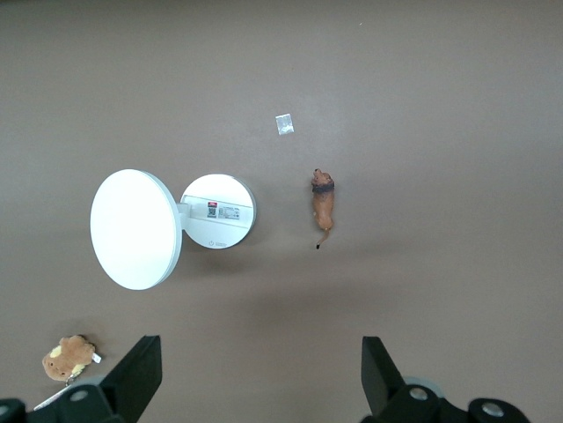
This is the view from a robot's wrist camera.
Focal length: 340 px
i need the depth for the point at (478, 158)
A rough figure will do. 55 cm
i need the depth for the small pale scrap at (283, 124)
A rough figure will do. 56 cm
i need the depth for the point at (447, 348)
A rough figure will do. 58 cm
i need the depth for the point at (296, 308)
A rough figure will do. 59 cm
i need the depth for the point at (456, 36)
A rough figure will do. 53 cm
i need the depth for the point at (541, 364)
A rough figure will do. 58 cm
